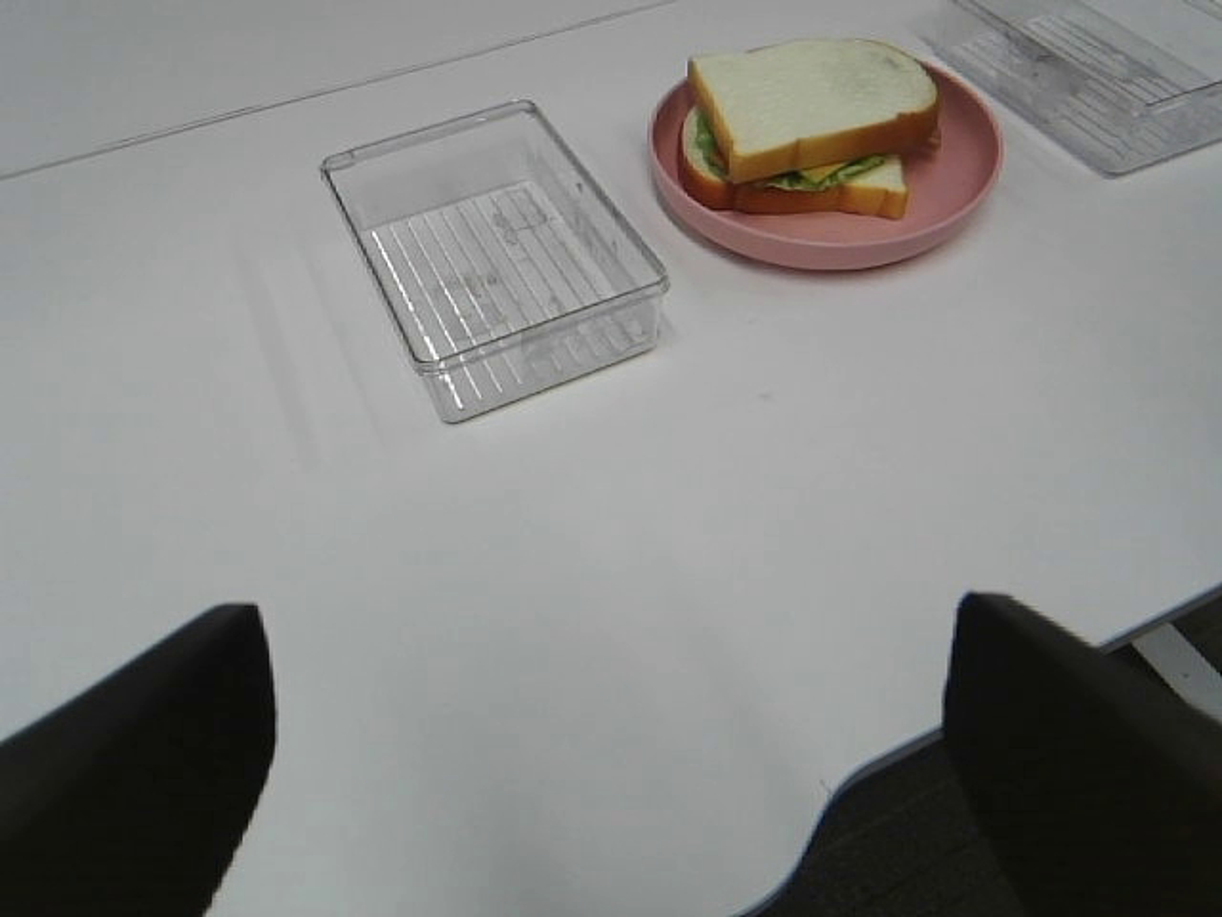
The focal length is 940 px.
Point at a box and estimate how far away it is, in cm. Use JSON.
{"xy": [516, 277], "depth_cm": 54.3}
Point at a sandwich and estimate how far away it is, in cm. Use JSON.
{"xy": [808, 125], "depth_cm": 53.5}
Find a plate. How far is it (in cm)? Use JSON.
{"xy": [951, 180], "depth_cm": 57.2}
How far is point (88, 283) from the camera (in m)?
0.554
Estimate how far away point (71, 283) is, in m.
0.555
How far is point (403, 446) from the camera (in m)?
0.465
